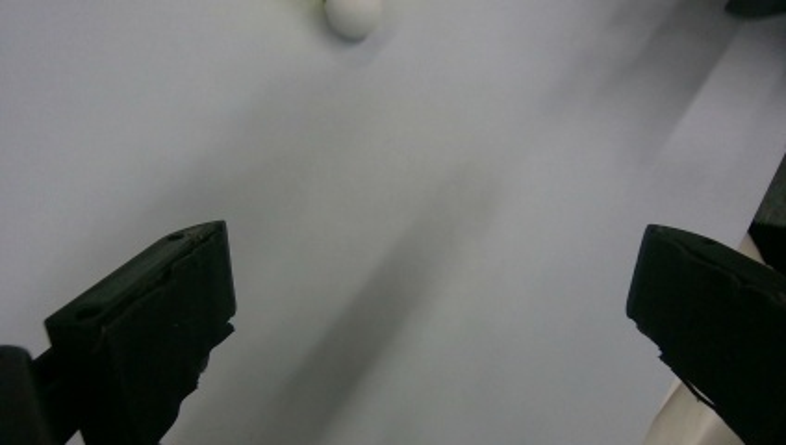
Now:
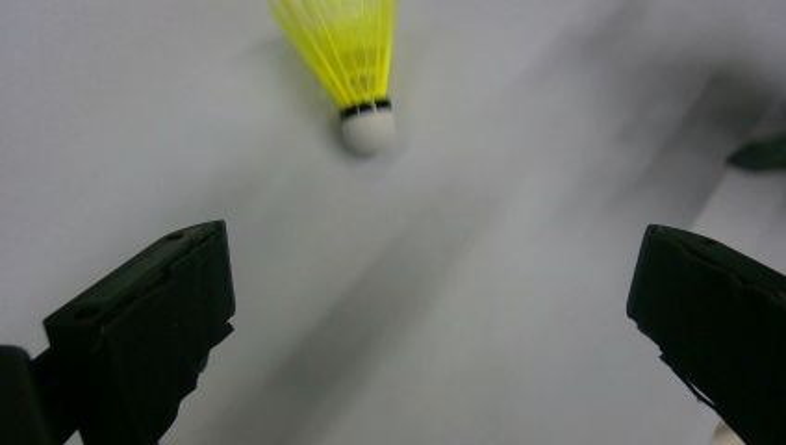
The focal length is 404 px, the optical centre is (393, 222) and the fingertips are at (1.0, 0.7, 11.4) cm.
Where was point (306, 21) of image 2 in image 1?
out of view
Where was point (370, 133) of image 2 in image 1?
[356, 13]
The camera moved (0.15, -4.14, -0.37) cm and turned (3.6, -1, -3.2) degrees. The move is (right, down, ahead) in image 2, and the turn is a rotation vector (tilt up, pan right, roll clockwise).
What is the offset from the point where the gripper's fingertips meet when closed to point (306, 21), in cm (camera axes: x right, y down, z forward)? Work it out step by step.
In image 1: out of view, so can't triangulate
Depth: about 18.5 cm
Right of the camera = (x - centre x) * depth / focal length = (306 - 393) * 18.5 / 404 = -4.0 cm
Down from the camera = (y - centre y) * depth / focal length = (21 - 222) * 18.5 / 404 = -9.2 cm
From the fingertips = (right, down, depth) - fingertips = (-4.0, -9.2, 18.5) - (1.0, 0.7, 11.4) = (-5.0, -9.9, 7.1) cm
Between the fingers? no
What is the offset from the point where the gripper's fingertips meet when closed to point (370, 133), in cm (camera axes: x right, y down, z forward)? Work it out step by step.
In image 1: (356, 13)
Lens distortion: small
Corrected for the turn = (356, 13) rotated by (-3.6, 1, 3.2) degrees = (375, 43)
Parallax in y = 43 - 133 = -90 px
Pixels from centre = 43 - 222 = -179 px
Depth = (focal length * move down - pixels from centre * move ahead) / parallax = (404 * (-4.14) - (-179) * (-0.37)) / (-90) = (-1672.56 - 66.23) / (-90) = -1738.79 / (-90) = 19.3 cm
Right of the camera = (x - centre x) * depth / focal length = (370 - 393) * 19.3 / 404 = -1.1 cm
Down from the camera = (y - centre y) * depth / focal length = (133 - 222) * 19.3 / 404 = -4.3 cm
From the fingertips = (right, down, depth) - fingertips = (-1.1, -4.3, 19.3) - (1.0, 0.7, 11.4) = (-2.1, -5.0, 7.9) cm
Between the fingers? no
